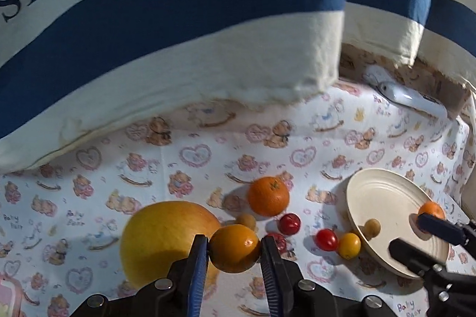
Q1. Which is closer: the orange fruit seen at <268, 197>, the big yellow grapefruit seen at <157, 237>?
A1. The big yellow grapefruit.

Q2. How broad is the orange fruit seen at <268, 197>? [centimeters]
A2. 4.9 cm.

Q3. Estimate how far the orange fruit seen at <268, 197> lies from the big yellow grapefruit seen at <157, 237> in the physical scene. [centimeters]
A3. 14.2 cm.

